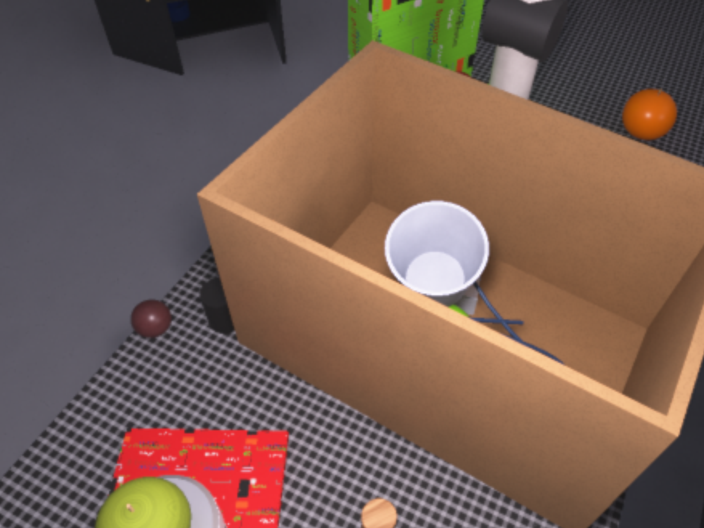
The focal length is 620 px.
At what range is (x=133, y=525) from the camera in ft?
1.385

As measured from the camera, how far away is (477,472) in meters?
0.564

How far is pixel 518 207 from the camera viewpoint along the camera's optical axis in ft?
2.161

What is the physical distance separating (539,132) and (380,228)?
9.72 inches

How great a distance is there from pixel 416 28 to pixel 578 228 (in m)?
0.372

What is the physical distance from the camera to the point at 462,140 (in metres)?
0.640

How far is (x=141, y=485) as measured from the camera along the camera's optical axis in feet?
1.450

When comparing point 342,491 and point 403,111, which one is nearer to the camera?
point 342,491

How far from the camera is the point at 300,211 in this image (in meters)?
0.638

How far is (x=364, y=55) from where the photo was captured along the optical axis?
0.616 metres

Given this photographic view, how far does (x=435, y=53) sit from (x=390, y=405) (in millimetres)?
540

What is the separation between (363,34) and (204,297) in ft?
1.328

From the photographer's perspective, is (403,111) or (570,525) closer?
(570,525)

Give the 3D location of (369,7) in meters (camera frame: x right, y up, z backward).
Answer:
(0.022, 0.315, -0.771)

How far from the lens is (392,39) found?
32.28 inches

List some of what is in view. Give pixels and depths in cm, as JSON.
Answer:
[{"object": "ball", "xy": [151, 318], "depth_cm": 64.6}, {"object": "cylinder", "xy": [377, 522], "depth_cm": 51.8}]

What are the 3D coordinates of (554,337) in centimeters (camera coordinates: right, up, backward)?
(22.0, -8.0, -66.5)
